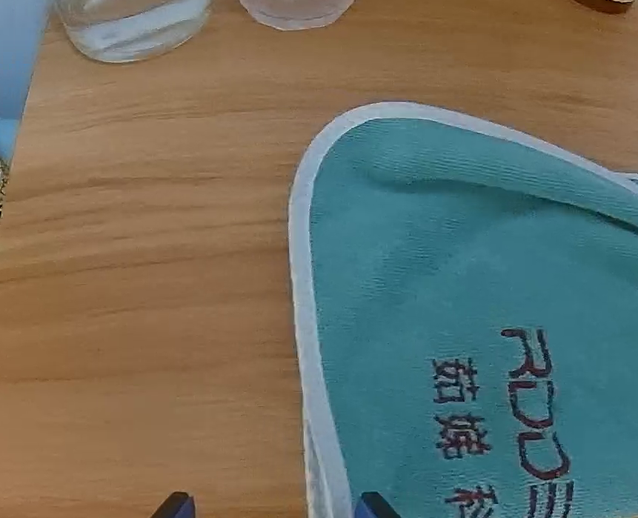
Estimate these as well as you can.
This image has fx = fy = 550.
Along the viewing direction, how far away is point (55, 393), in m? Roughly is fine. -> 0.19 metres
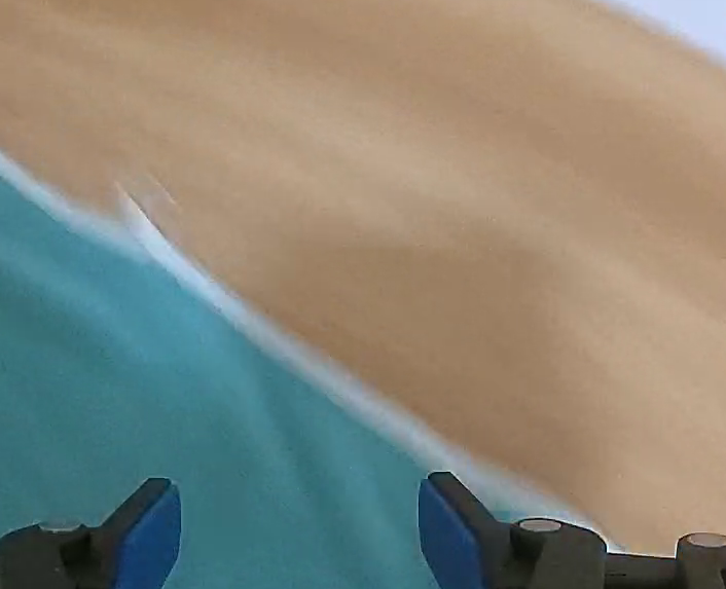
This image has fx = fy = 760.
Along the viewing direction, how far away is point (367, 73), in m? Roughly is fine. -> 0.28 metres
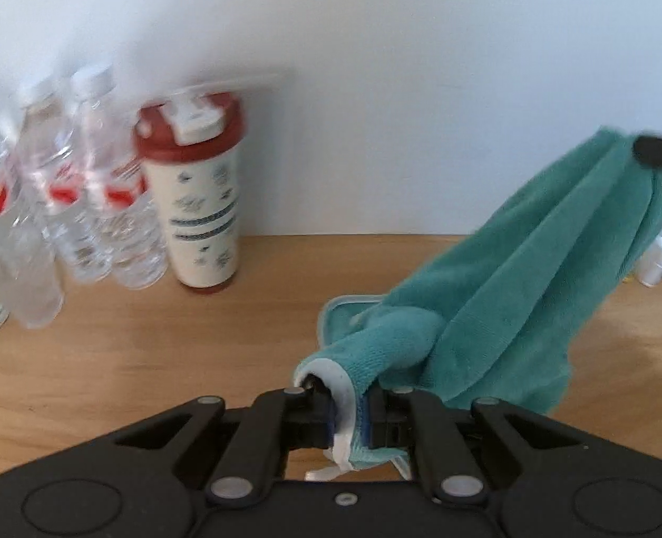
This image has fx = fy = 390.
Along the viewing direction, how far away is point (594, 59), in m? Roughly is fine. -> 0.30 metres
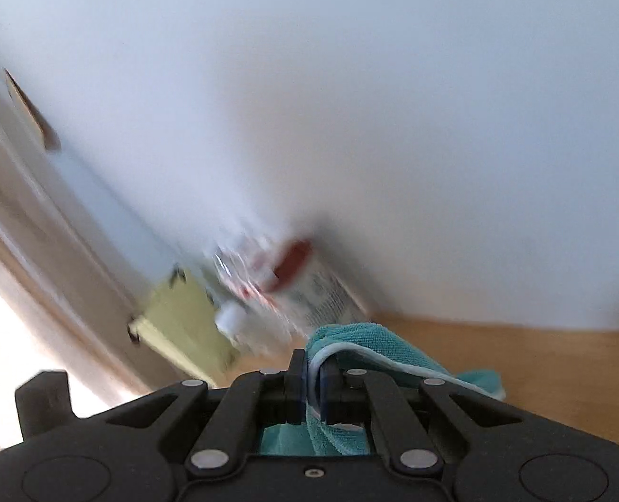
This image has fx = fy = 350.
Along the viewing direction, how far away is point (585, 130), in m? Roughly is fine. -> 0.15 metres
